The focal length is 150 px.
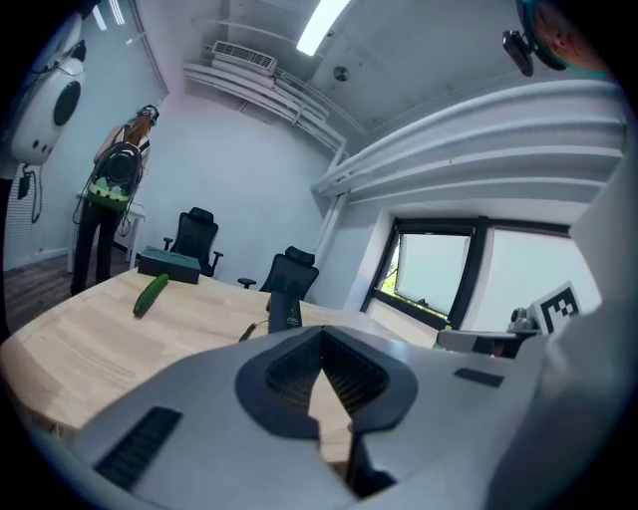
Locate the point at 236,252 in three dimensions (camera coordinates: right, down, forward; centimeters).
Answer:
(-111.3, -1.5, 189.3)

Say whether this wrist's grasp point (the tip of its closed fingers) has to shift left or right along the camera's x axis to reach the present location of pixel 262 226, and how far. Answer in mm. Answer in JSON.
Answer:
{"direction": "left", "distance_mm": 788}

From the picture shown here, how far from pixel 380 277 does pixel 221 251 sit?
198.9 centimetres

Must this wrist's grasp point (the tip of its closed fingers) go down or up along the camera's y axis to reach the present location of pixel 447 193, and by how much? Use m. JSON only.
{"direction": "up", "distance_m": 0.511}

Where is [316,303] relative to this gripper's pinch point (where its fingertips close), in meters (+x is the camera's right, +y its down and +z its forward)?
(-0.040, 0.594, 1.787)

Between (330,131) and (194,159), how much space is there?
1851 mm

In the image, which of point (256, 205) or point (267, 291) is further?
point (256, 205)

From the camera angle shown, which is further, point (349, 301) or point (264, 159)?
point (264, 159)

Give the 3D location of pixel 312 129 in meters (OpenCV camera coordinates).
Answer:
(-0.091, -1.750, 1.775)

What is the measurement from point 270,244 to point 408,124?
245.6 cm

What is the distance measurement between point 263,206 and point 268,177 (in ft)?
1.385

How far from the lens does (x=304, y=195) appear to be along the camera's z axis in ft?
7.200

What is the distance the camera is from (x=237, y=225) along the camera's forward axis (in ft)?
6.071

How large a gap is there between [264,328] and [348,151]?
2599mm

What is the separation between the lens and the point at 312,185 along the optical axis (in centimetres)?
216.9

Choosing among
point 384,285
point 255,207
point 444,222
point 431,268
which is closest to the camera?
point 444,222

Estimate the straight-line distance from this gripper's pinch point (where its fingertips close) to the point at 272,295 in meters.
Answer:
0.477

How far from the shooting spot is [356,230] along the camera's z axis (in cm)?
173.7

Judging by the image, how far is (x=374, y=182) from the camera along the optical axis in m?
1.504

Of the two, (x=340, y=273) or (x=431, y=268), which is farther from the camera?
(x=340, y=273)

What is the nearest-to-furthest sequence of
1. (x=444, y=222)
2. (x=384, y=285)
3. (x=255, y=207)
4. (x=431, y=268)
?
(x=444, y=222), (x=431, y=268), (x=384, y=285), (x=255, y=207)

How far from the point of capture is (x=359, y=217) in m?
1.776

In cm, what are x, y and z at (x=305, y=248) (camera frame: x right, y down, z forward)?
(-20.8, -7.9, 231.8)

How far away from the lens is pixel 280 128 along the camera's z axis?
1.871 m

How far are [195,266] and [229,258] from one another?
1.544m

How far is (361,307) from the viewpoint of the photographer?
1545mm

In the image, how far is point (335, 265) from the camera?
6.108 feet
